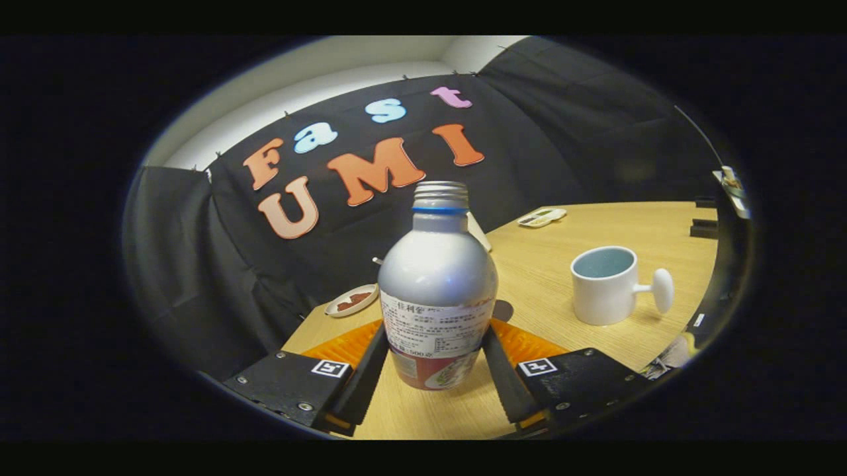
The 3D distance between the orange coaster seen at (345, 344) and the silver bottle seen at (437, 285) comes to 7 cm.
Edge to edge, the silver bottle seen at (437, 285) spans 6 cm.
